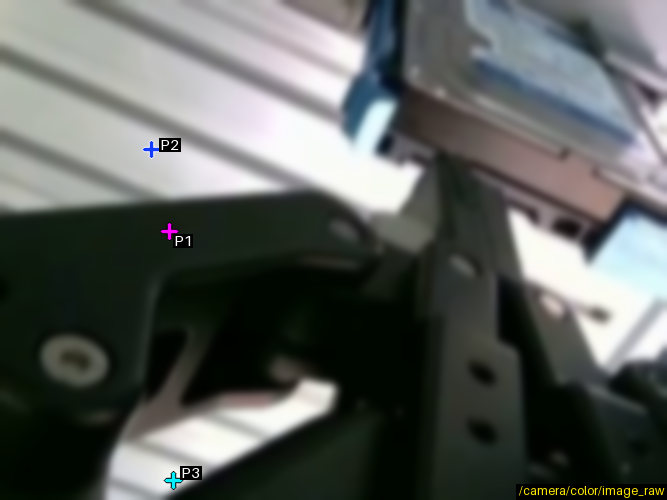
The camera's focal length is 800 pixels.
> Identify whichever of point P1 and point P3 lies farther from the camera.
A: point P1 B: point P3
B
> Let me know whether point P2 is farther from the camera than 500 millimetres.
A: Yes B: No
B
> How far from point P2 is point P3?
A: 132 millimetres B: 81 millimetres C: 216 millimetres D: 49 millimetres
C
